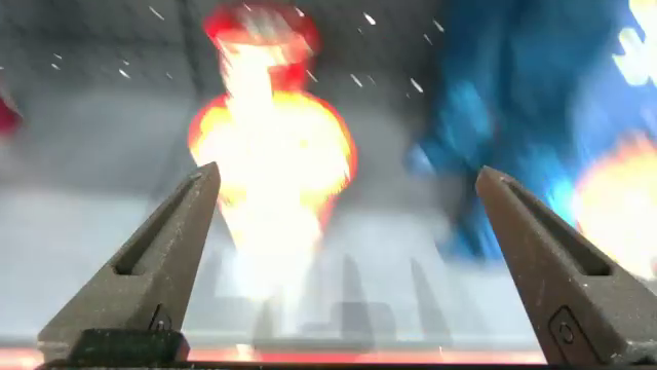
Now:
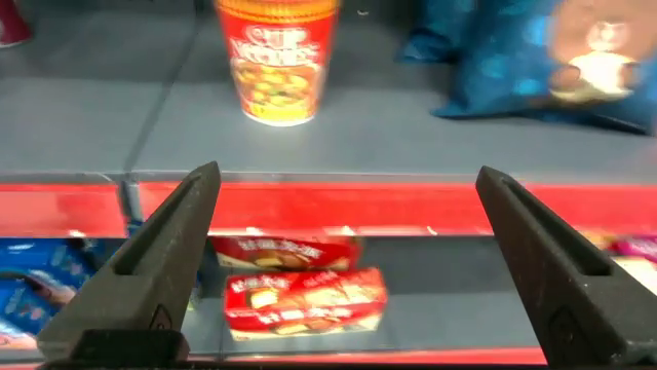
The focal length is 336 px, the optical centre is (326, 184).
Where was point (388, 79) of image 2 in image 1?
[394, 194]
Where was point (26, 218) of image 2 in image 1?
out of view
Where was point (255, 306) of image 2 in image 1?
out of view
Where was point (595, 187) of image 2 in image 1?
hidden
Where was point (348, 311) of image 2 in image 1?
out of view
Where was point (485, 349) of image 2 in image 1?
out of view
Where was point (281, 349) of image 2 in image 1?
out of view
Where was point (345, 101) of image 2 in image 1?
[346, 227]
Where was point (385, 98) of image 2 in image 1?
[389, 223]
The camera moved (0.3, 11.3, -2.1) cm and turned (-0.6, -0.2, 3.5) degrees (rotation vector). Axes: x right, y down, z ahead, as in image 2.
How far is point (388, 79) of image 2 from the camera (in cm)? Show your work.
Same point in image 1: (394, 194)
Lens distortion: small
Corrected for the turn = (394, 194) rotated by (0.6, 0.2, -3.5) degrees = (396, 186)
Shift in y = 186 − 79 = 107 px
Pixels from centre = 186 − 184 = 2 px
Depth = (focal length × move down − pixels from centre × move ahead) / shift = (336 × 11.3 − 2 × (-2.1)) / 107 = (3796.8 − (-4.2)) / 107 = 3801 / 107 = 35.5 cm
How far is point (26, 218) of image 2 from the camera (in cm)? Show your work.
Same point in image 1: out of view, so can't triangulate
Depth ≈ 23.4 cm
